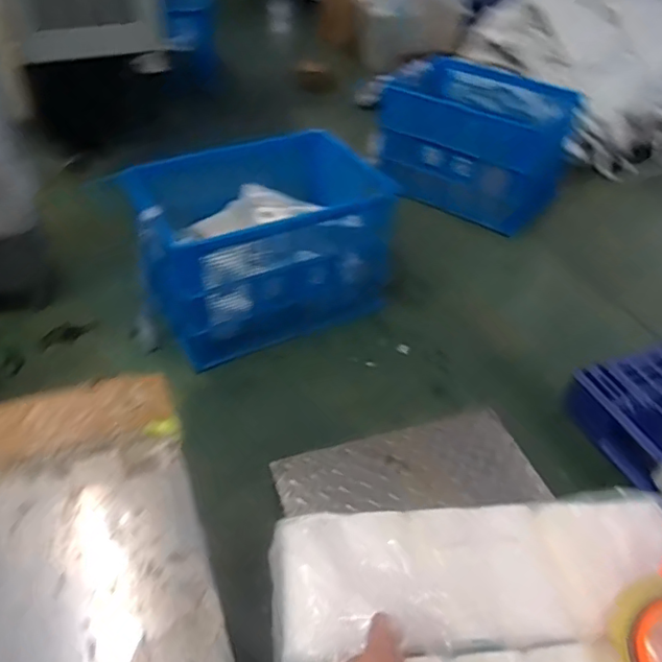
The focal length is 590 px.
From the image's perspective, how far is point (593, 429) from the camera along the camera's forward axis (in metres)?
1.707

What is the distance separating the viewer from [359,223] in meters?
2.145

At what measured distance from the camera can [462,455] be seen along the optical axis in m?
1.152

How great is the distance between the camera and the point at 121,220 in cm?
216.6

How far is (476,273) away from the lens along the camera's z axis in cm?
237.4

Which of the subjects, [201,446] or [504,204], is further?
[504,204]

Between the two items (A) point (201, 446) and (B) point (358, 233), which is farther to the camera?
(B) point (358, 233)

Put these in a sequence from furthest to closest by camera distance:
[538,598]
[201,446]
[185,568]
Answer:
[201,446]
[185,568]
[538,598]

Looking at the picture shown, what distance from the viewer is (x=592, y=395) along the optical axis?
1729mm

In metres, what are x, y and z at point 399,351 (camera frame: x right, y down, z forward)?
(0.236, 0.071, 2.026)

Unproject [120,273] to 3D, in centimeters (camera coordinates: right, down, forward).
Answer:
(-78.1, -21.4, 218.6)

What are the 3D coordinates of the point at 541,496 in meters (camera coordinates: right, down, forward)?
(0.390, 0.307, 1.082)

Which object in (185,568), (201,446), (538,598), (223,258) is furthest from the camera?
(223,258)

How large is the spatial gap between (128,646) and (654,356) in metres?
1.710

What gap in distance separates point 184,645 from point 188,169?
1.949 metres

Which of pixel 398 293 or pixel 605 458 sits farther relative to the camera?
pixel 398 293

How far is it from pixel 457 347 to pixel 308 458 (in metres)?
1.123

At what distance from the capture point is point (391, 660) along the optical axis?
41.9 centimetres

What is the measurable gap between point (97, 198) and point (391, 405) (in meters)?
1.262

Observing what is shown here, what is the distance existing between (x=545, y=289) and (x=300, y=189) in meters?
1.068

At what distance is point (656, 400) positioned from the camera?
166.7 centimetres

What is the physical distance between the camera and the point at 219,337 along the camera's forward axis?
1.945 metres

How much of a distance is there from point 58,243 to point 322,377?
1045mm
